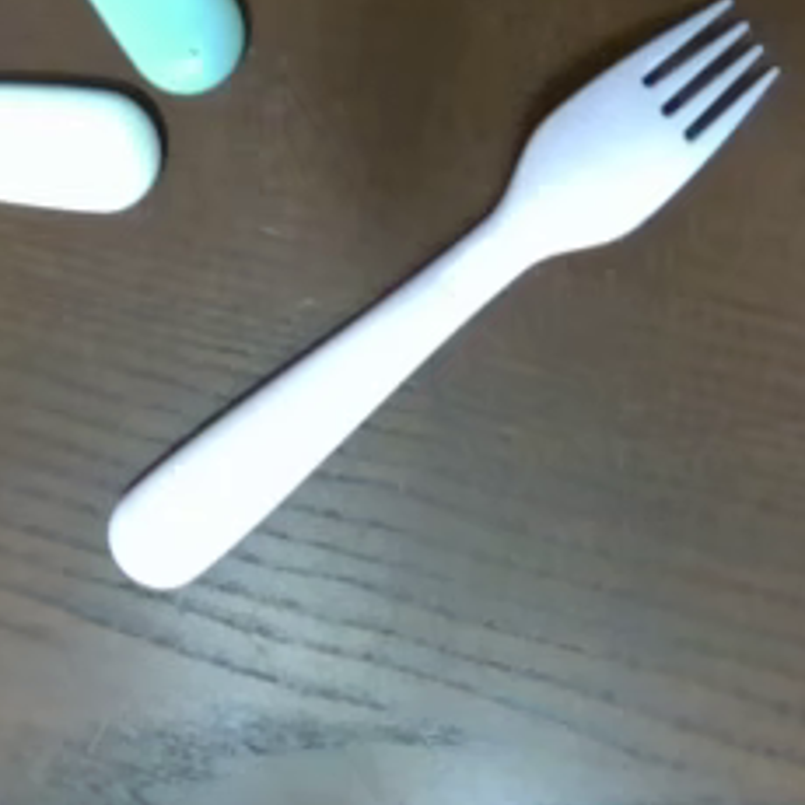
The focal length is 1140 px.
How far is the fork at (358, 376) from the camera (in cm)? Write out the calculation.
Actual size ≈ 15.9 cm
Opposite edges: (131, 575), (743, 41)
Apparent size = √((743 − 131)² + (575 − 41)²) = 812 px
Depth = focal length × actual size / apparent size = 1140 × 15.9 / 812 = 22.3 cm
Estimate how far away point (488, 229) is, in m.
0.22
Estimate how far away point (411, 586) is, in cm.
23.7
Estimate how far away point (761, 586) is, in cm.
23.5
